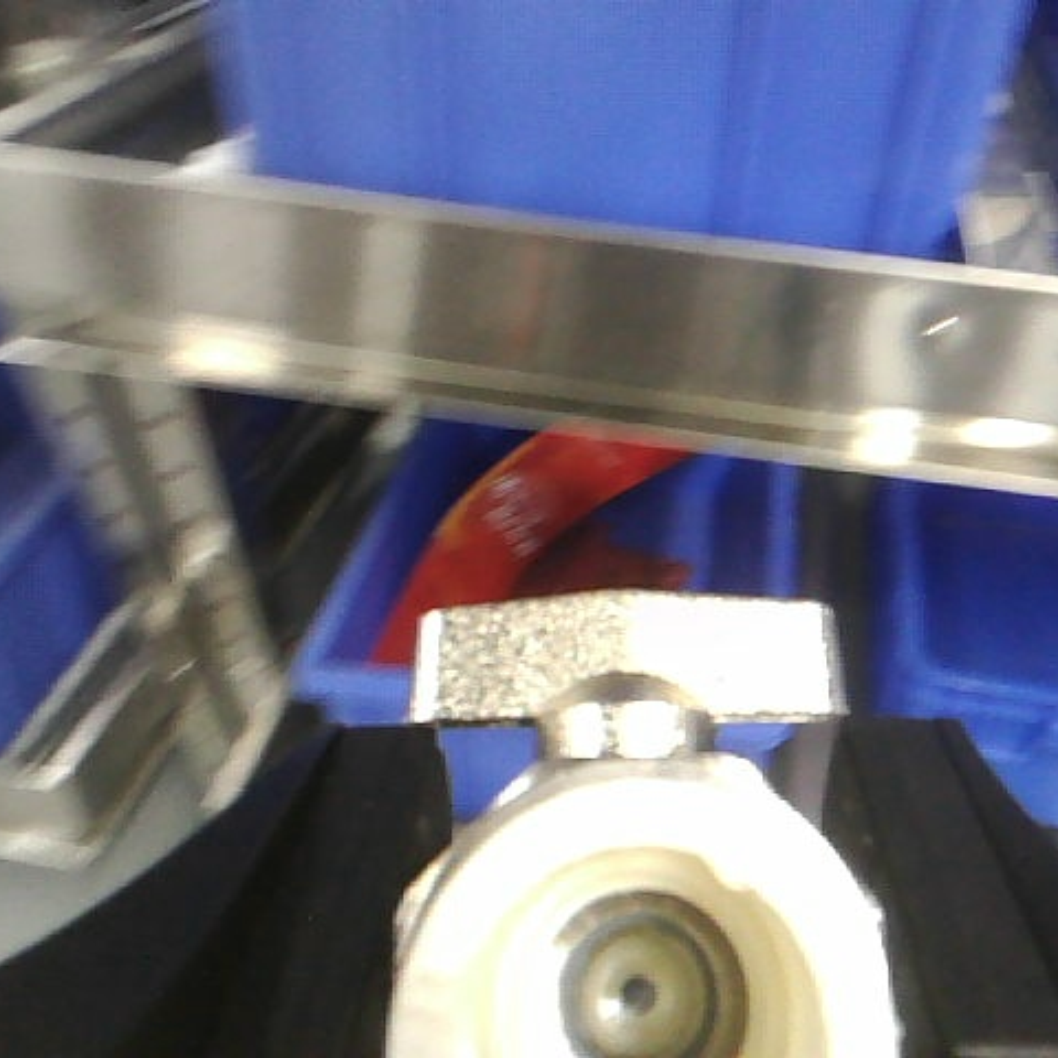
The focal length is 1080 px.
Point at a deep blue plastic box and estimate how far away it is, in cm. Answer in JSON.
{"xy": [759, 120], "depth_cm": 40.8}
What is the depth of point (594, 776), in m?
0.101
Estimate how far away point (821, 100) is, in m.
0.401
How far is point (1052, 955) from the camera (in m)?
0.078
